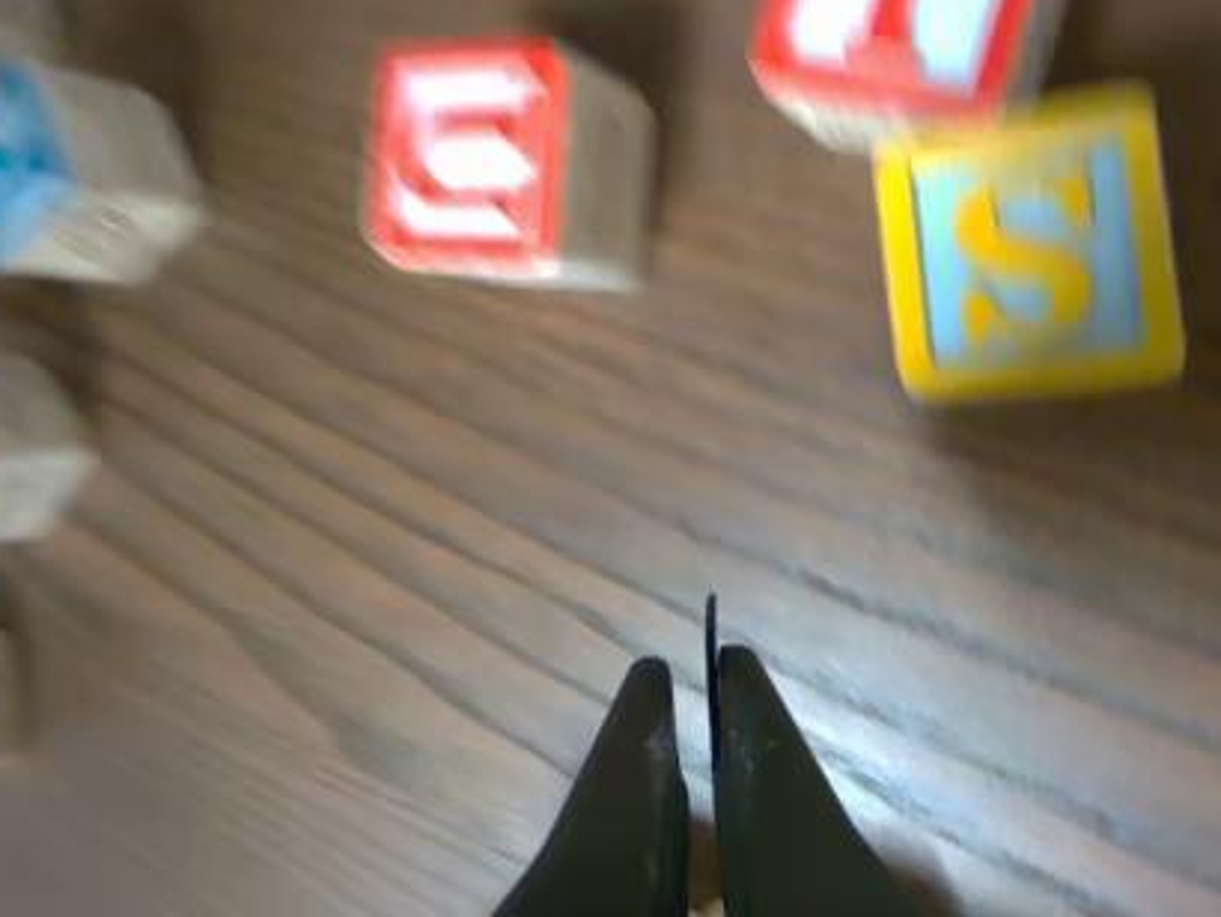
<question>To centre the block @ (1019, 200) in view, should the wrist camera pan left or right?</question>
<answer>right</answer>
<question>If this photo were rotated a full 360 degrees, would the block @ (1019, 200) end up to the right or left of the cube @ (510, 147)?</question>
<answer>right</answer>
